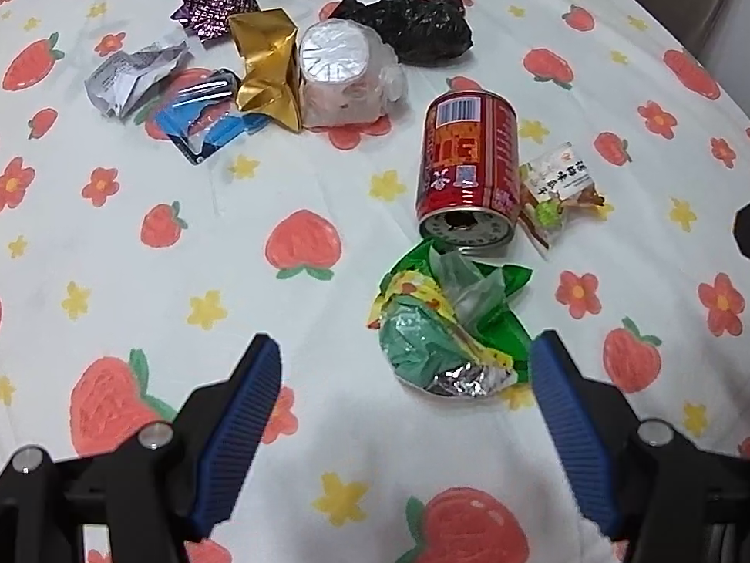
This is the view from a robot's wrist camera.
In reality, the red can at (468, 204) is 5.9 cm wide.
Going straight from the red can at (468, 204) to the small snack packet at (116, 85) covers 30.2 cm.
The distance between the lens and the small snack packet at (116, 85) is 33.0 cm.
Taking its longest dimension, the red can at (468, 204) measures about 10.1 cm.
